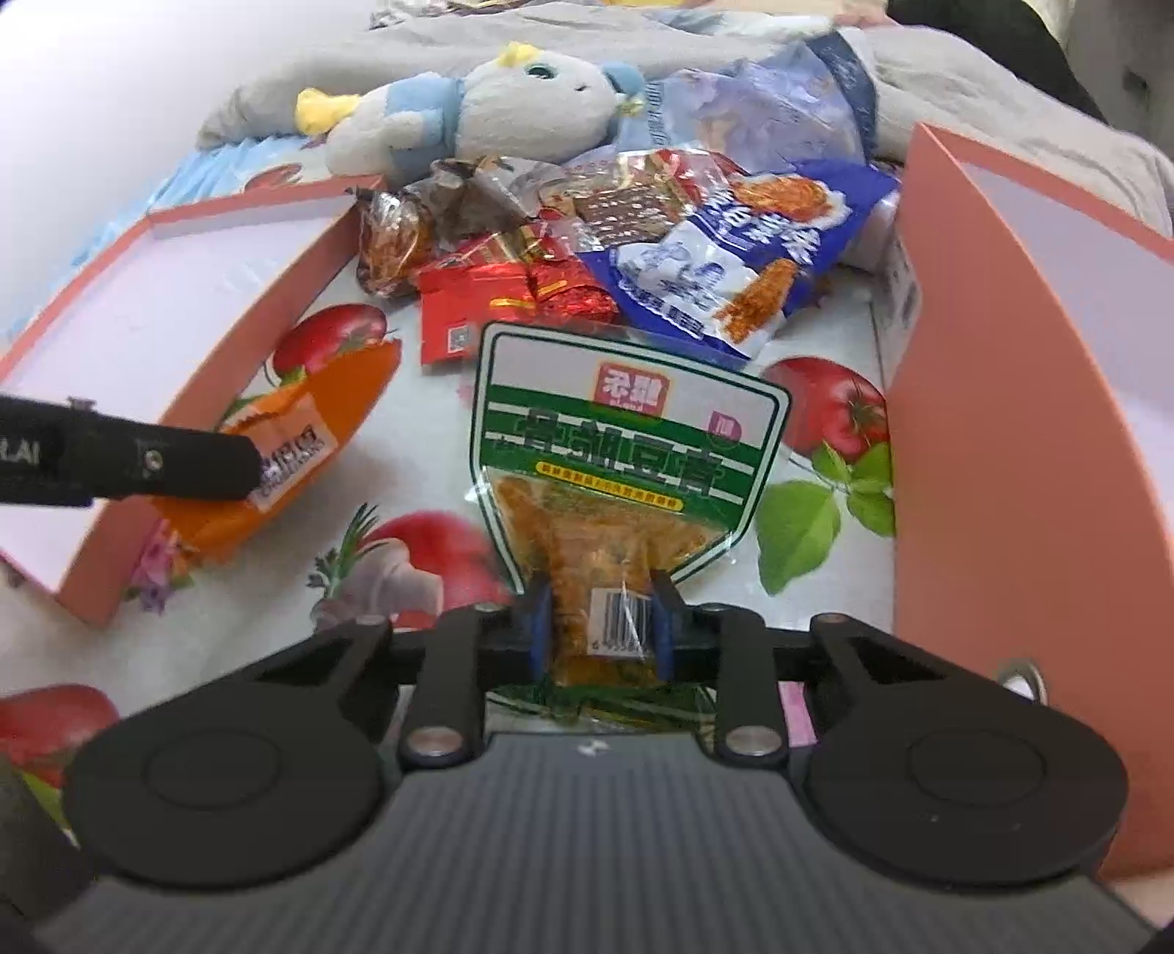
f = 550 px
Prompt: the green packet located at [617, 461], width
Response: Roughly 8.0 cm.

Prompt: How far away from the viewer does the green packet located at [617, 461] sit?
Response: Roughly 15.8 cm.

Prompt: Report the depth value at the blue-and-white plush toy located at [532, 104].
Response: Roughly 31.9 cm.

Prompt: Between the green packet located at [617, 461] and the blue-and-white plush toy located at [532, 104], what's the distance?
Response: Roughly 29.6 cm.

